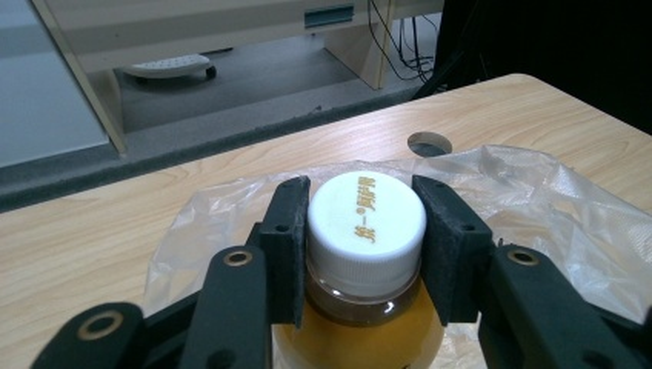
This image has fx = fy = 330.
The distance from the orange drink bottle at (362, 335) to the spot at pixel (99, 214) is 0.307 meters.
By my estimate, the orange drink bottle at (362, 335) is 0.077 meters from the camera.
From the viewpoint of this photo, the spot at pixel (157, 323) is 0.062 meters away.
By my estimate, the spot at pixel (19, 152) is 1.138 meters from the camera.
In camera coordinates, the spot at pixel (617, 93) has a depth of 1.053 meters.
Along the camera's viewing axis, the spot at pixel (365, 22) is 1.409 meters out.
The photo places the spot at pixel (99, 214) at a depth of 0.298 meters.
